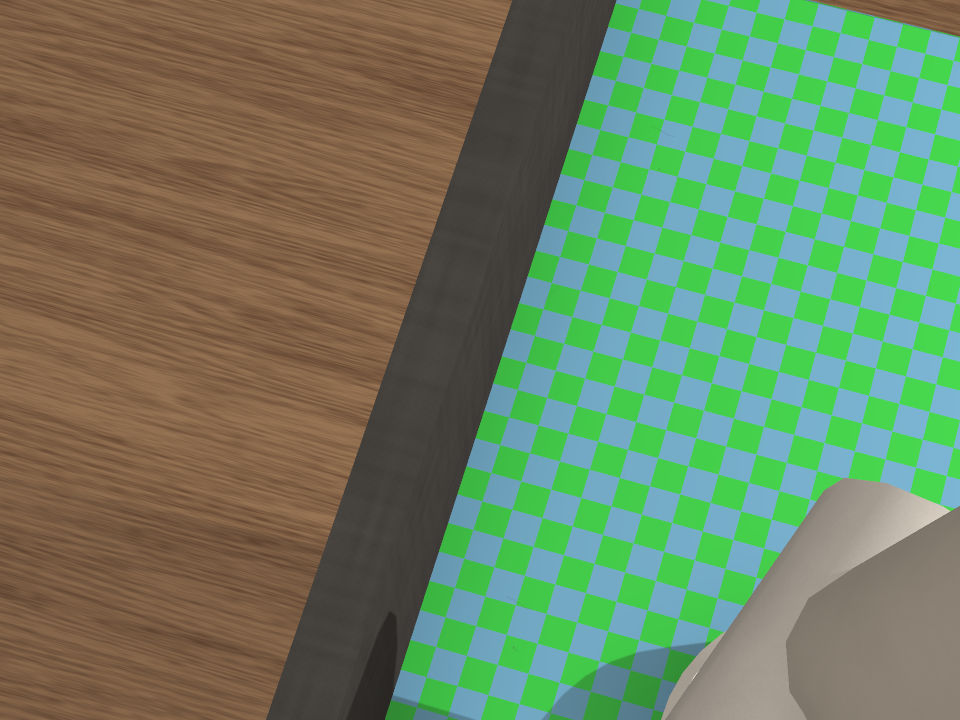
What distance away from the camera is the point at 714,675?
2.015 feet

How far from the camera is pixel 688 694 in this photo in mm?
623

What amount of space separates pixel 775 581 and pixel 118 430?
1229mm

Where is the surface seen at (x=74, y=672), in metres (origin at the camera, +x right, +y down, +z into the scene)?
(-0.310, 0.239, 1.721)

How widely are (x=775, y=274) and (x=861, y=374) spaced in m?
0.049

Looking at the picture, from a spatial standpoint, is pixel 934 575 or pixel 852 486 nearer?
pixel 934 575

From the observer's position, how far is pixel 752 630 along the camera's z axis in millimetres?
617

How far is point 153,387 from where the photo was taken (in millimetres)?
1811

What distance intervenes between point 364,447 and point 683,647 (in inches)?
5.85

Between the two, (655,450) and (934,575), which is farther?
(655,450)

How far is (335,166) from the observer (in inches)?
74.21

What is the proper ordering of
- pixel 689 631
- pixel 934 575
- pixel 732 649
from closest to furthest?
pixel 934 575, pixel 732 649, pixel 689 631

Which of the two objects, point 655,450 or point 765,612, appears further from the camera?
point 655,450

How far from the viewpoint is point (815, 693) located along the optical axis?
57.6cm

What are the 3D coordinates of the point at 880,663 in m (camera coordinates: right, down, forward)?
(0.094, 0.071, 0.526)

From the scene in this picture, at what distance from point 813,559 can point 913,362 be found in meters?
0.204

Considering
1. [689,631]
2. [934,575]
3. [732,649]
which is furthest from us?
[689,631]

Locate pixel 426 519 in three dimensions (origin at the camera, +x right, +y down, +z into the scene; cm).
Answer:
(-1.7, 5.2, 73.1)

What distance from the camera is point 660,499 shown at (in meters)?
0.789

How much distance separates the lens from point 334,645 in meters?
0.667

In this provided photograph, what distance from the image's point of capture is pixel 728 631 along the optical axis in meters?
0.636

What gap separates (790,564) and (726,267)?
0.217m

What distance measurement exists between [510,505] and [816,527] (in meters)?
0.180
